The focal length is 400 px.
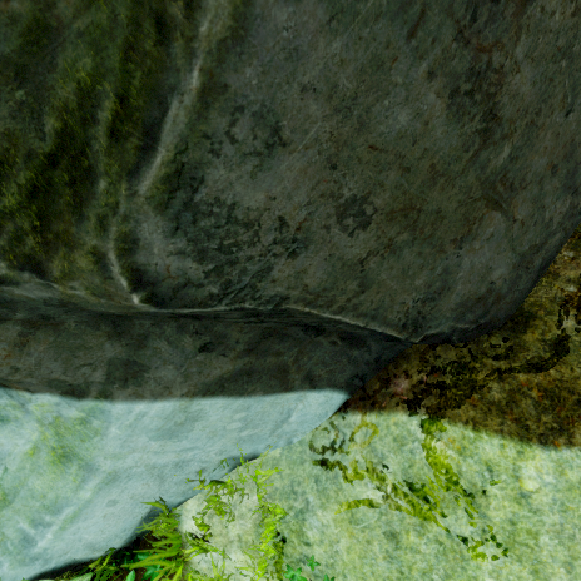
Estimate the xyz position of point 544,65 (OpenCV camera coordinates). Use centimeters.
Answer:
(86, -77, 132)

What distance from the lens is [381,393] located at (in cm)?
232

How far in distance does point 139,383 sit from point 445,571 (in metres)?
1.78

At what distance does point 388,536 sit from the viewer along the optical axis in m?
2.09

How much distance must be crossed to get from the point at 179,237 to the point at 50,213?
0.32m

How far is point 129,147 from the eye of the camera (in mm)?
946

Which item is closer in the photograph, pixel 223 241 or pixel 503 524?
pixel 223 241

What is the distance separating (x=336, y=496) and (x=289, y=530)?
32cm

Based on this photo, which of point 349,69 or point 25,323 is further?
point 25,323

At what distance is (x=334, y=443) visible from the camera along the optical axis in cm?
232

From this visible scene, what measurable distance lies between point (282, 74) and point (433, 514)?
2.15 m

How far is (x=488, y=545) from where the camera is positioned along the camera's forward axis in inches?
77.3

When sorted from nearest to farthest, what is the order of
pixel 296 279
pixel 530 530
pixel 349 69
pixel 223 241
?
pixel 349 69
pixel 223 241
pixel 296 279
pixel 530 530

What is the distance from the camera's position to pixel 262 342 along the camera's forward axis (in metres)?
1.88

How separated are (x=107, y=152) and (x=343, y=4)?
2.07 ft

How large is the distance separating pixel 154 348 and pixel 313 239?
87 cm

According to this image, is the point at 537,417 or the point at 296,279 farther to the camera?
the point at 537,417

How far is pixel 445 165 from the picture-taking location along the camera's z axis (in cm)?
132

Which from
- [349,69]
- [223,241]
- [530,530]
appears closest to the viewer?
[349,69]

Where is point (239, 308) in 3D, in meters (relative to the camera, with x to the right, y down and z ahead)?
(-0.16, 0.06, 1.32)

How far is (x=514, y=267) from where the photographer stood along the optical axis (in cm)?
195

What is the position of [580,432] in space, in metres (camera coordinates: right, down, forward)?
(1.47, 0.72, 1.95)

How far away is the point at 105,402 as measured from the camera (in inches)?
69.7
